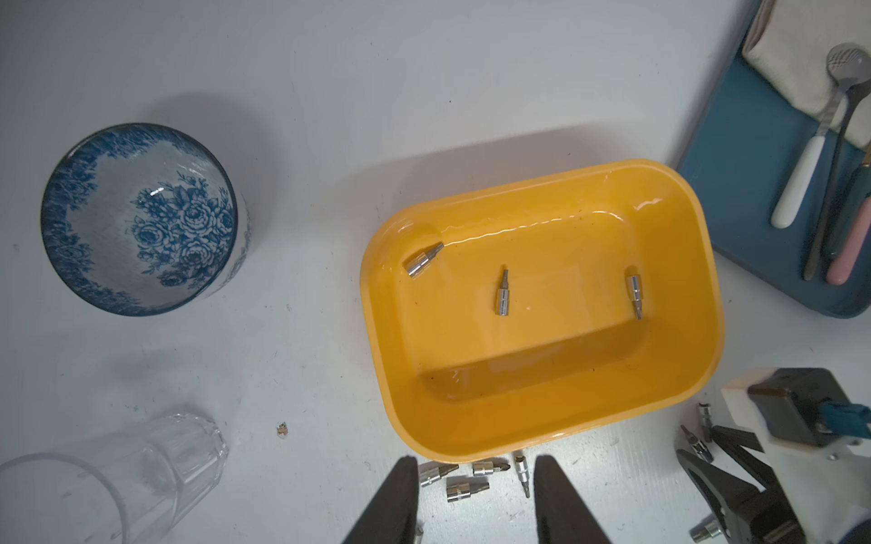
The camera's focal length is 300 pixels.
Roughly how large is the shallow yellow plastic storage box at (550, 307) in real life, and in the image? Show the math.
Real size ~ 25.0 cm
Endpoints: (371, 349), (715, 270)
Apparent size = sqrt((715 - 371)**2 + (349 - 270)**2) = 353 px
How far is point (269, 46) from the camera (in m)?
0.266
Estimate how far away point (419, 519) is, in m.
0.263
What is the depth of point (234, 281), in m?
0.253
